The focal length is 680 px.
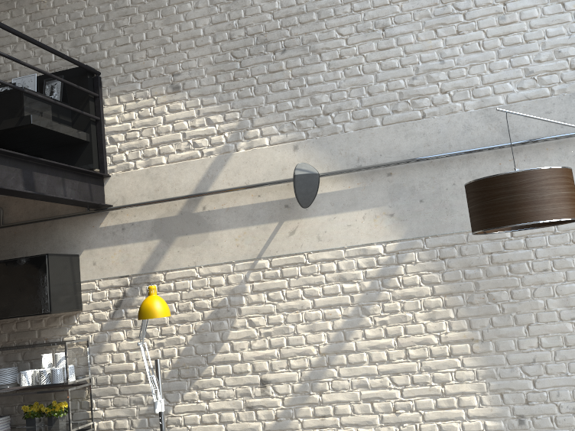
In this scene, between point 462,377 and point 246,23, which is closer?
point 462,377

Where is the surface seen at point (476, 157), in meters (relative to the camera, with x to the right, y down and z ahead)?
(1.24, -0.38, 4.39)

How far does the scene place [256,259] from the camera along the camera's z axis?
4.78m

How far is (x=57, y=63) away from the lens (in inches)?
212

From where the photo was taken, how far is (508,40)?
438 centimetres

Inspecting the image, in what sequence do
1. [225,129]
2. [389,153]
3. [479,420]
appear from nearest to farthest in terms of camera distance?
[479,420], [389,153], [225,129]

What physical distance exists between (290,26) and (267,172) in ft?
3.54

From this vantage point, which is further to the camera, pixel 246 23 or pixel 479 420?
pixel 246 23

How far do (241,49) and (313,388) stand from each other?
8.08 ft

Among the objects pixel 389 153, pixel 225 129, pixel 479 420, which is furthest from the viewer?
pixel 225 129

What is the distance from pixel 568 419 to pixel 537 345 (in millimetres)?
456

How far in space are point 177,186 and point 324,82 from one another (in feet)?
4.33

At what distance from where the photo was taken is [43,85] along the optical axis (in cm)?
526

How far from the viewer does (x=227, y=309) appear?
482cm

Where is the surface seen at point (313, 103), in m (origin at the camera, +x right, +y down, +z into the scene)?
(0.18, -0.79, 4.75)

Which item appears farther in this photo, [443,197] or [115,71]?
[115,71]

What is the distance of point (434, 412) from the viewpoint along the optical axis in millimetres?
4356

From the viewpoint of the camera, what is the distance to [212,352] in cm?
483

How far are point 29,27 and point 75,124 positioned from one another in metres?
1.04

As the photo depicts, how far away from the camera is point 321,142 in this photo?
4704 mm

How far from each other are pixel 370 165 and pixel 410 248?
0.61 meters

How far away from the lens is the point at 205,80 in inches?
197

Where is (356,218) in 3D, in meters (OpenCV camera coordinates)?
(0.47, 0.02, 4.59)
